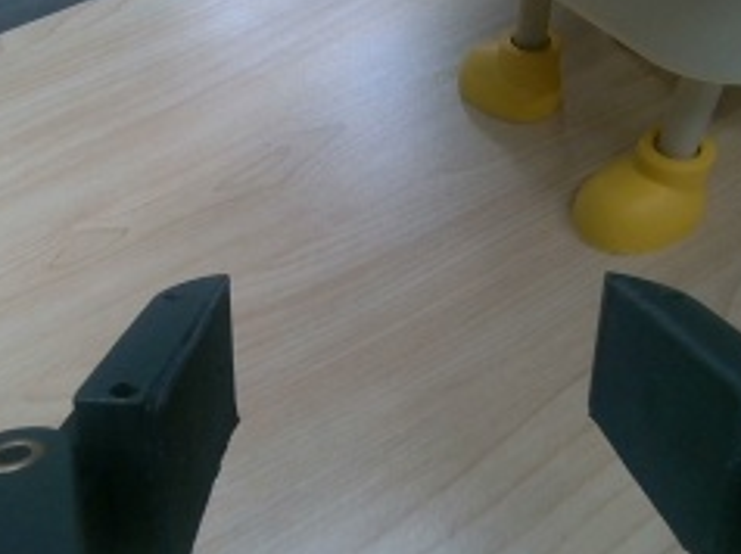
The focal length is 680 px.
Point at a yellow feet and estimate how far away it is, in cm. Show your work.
Position in the image: (639, 200)
Opposite edges: (582, 186), (706, 200)
Size in pixels = sqrt((706 - 582)**2 + (200 - 186)**2) = 125 px
True size ~ 4.1 cm
Depth = focal length * true size / size in pixels = 680 * 4.1 / 125 = 22.3 cm
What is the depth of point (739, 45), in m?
0.16
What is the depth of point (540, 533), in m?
0.18
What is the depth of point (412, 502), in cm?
18.6
